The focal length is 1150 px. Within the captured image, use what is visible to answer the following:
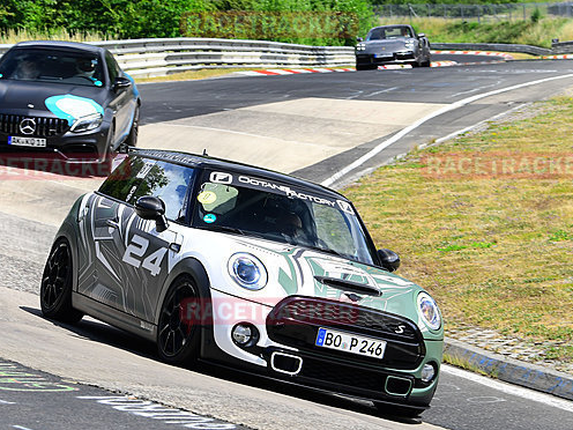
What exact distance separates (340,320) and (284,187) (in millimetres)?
1701

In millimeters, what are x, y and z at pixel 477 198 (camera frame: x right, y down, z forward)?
(2826, -248, 17010)

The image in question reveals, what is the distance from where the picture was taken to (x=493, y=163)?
754 inches

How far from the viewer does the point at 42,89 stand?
16.0 metres

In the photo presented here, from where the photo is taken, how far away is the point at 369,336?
778cm

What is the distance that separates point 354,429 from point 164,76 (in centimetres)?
3181

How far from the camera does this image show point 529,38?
7370 cm

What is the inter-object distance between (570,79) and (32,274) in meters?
22.7

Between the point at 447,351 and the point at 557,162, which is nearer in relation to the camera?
the point at 447,351

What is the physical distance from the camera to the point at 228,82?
34012mm

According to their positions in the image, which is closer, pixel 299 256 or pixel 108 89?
pixel 299 256

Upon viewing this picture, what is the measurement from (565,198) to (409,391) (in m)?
9.20

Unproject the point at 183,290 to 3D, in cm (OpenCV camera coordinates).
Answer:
(-71, 52, 796)

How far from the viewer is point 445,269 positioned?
13.4 m

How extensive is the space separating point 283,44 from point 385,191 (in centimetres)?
3117

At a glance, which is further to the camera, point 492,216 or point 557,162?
point 557,162

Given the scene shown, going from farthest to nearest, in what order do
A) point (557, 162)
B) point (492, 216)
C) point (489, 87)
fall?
point (489, 87) → point (557, 162) → point (492, 216)

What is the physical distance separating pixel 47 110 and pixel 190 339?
8.57m

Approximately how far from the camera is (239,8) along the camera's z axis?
7436 cm

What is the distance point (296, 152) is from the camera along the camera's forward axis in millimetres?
20889

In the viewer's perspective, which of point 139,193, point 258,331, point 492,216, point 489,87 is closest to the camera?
point 258,331

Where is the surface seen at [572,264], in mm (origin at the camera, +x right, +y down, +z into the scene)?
(3245, 557, 13067)

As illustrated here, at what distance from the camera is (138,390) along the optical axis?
671 centimetres
